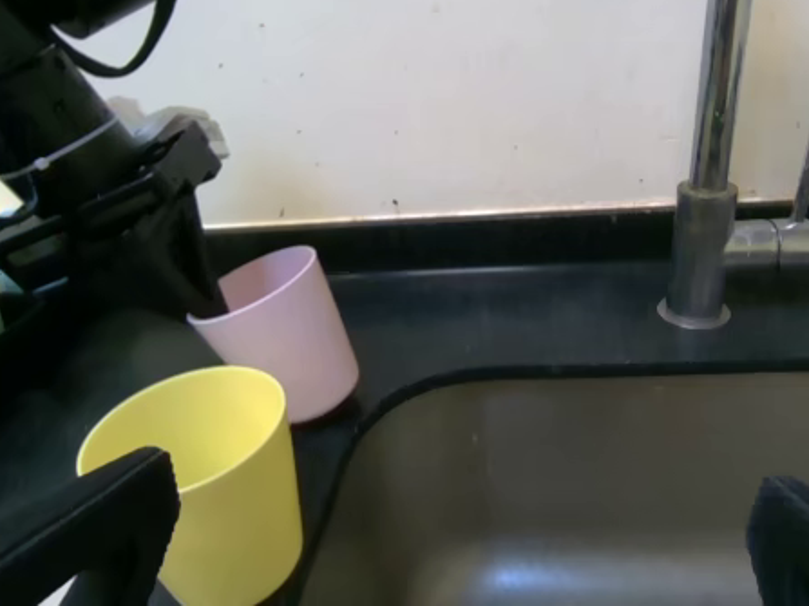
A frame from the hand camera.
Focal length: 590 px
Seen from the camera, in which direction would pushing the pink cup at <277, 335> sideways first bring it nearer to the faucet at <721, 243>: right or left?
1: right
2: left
1
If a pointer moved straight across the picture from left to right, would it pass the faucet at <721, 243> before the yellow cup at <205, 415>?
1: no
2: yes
1
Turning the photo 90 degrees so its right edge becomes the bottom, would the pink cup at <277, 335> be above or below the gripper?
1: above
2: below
1
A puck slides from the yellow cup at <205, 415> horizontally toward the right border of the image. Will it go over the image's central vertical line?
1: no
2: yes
2
